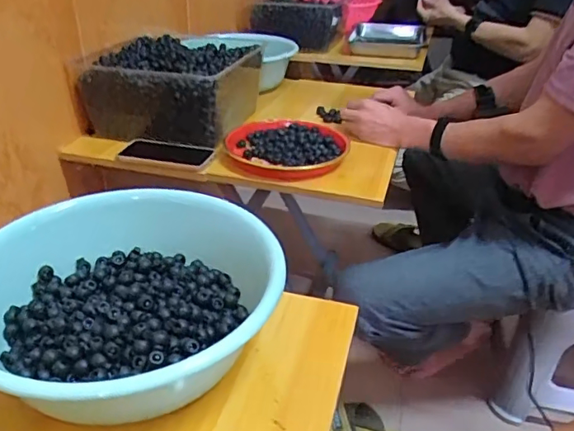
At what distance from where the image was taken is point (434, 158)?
3.265 feet

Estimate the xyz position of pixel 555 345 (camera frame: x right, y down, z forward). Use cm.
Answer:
(49.5, 24.0, 98.1)

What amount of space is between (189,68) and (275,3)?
52.6 cm

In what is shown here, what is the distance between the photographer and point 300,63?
1.488 meters

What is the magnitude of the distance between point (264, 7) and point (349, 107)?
1.753 ft

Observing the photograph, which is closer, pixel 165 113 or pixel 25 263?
pixel 25 263

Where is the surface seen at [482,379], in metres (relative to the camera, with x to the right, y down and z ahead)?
(0.422, 0.355, 1.144)

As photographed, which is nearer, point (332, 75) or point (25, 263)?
point (25, 263)

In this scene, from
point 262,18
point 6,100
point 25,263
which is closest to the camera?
point 25,263

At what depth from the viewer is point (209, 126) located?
906mm

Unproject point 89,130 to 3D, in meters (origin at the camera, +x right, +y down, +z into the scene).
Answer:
(-0.378, -0.163, 0.978)

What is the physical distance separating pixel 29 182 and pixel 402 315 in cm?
65.8

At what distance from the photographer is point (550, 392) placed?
99.9cm

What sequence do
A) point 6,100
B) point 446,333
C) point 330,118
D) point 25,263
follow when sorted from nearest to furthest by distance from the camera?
point 25,263 < point 6,100 < point 446,333 < point 330,118

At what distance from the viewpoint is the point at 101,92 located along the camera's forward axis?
2.998 feet

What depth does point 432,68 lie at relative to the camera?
69.48 inches

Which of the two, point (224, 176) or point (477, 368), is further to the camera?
point (477, 368)

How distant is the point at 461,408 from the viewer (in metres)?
1.060

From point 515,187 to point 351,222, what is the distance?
0.785 metres

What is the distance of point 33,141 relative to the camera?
86.4 cm

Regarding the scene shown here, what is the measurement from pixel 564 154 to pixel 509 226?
0.154 meters

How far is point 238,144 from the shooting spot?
94.8 cm

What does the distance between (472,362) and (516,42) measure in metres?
0.902
